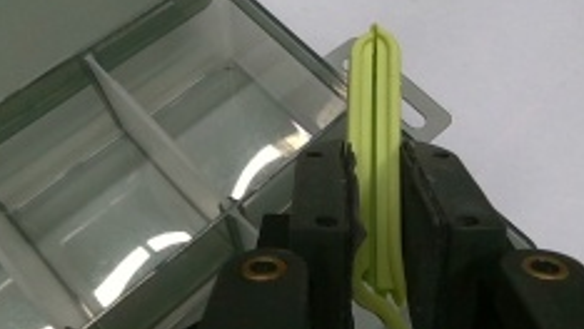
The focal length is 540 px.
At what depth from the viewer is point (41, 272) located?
0.162m

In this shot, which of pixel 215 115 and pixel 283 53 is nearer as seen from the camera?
pixel 283 53

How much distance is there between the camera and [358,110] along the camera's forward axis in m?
0.095

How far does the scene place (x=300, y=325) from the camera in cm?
6.1

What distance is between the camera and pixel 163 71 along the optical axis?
0.656 feet

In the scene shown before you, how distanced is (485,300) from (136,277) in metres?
0.124

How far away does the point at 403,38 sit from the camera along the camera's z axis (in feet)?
0.699

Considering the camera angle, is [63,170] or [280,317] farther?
[63,170]

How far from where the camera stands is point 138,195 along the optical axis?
0.602ft

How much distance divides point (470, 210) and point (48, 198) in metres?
0.149

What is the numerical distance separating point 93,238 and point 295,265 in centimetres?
12.4

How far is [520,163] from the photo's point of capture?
0.189 m

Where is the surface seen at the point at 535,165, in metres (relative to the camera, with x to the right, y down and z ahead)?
(0.088, 0.000, 0.188)

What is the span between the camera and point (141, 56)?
182mm

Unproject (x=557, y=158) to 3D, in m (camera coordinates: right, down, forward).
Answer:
(0.097, -0.002, 0.190)

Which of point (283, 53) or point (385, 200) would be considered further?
point (283, 53)

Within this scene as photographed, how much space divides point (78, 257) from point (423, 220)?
0.422 ft
